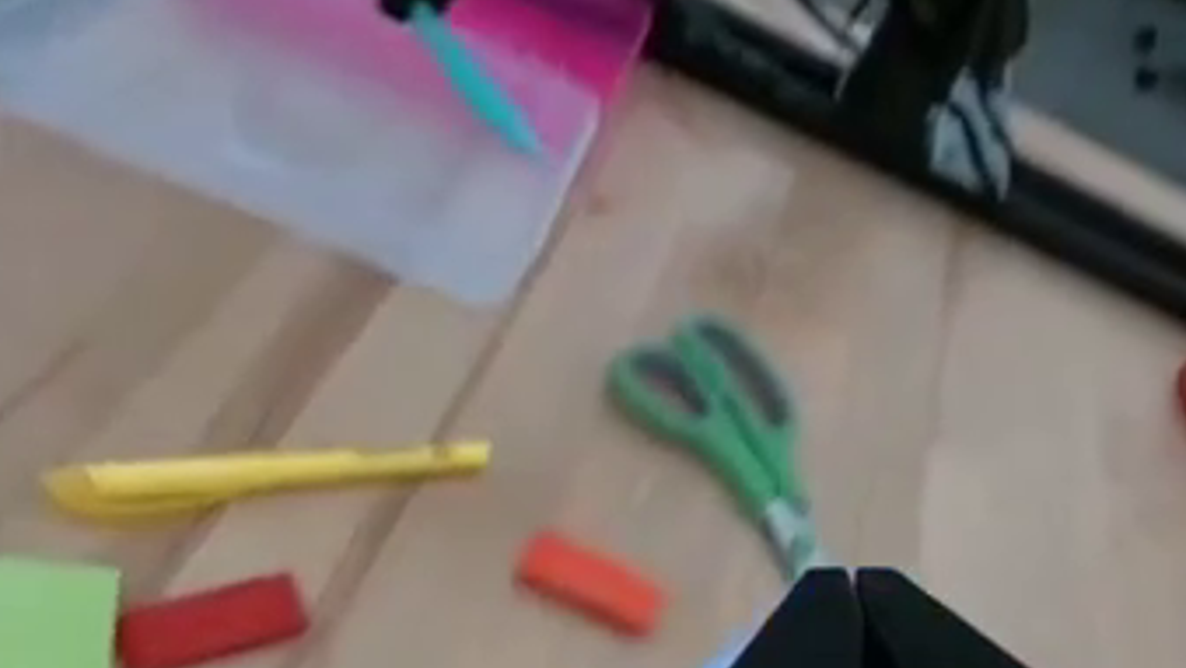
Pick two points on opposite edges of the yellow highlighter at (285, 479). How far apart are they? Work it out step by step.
Actual size ≈ 13.0 cm
Edges: (51, 496), (484, 465)
Size in pixels = √((484 − 51)² + (496 − 465)²) = 434 px
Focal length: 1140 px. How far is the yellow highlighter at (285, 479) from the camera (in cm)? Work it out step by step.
Distance = focal length × actual size / size in pixels = 1140 × 13.0 / 434 = 34.1 cm
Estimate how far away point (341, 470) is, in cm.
36.9
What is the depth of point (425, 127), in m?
0.51
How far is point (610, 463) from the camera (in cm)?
42.6
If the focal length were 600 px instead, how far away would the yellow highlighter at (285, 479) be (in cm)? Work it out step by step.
Distance = focal length × actual size / size in pixels = 600 × 13.0 / 434 = 18.0 cm
